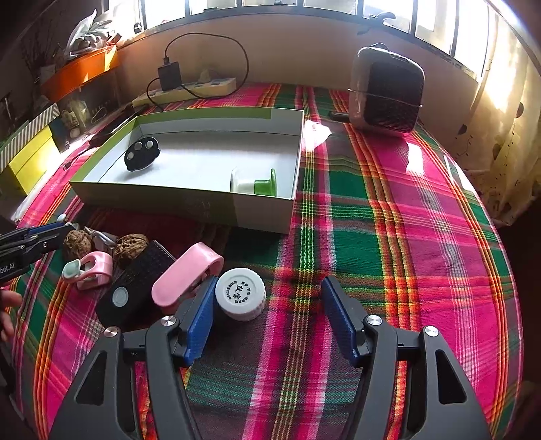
**The point at (425, 181) closer than the point at (257, 218)?
A: No
B: Yes**
A

**How far off is the point at (302, 173) from the point at (425, 181)?
A: 2 inches
B: 13 inches
C: 6 inches
D: 3 inches**
C

**What's the camera's distance to the point at (266, 321)?
A: 4 inches
B: 1 inch
C: 2 inches
D: 9 inches**
A

**Is the separation between the point at (402, 263) and the camera under 3 inches?
A: Yes
B: No**
B

**Estimate depth: the point at (273, 157).
A: 8 inches
B: 17 inches**
A

**camera to the point at (391, 185) distance pls
A: 23 inches
B: 7 inches
C: 16 inches
D: 11 inches**
B

**From the camera's point of view, is the point at (302, 173) more than 3 inches away?
A: Yes
B: No**
A

**What's the straight distance from the point at (273, 157) over to the point at (266, 321)?
A: 3 inches
B: 2 inches
C: 6 inches**
C

